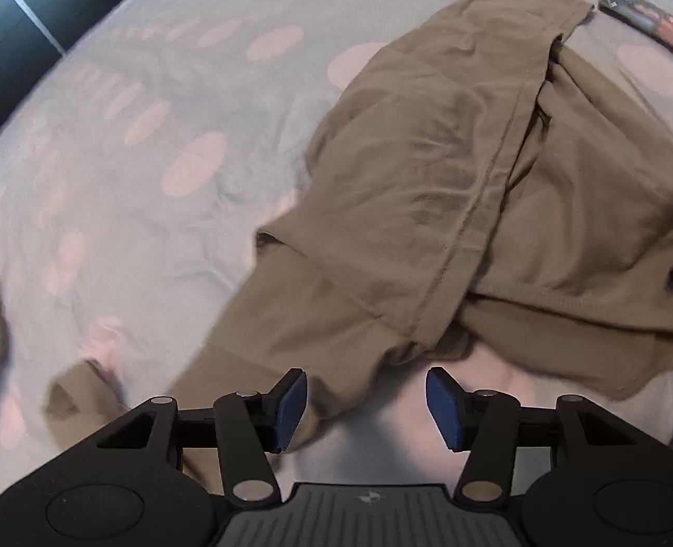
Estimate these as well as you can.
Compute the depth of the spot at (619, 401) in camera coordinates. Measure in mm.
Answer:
About 152 millimetres.
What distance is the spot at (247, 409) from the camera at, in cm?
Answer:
About 10.5 centimetres.
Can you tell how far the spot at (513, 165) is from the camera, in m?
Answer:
About 0.213 metres.
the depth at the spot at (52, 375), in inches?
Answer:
About 11.2 inches.
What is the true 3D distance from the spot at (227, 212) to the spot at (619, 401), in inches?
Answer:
About 11.2 inches.
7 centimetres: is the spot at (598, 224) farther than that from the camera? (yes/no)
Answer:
Yes.
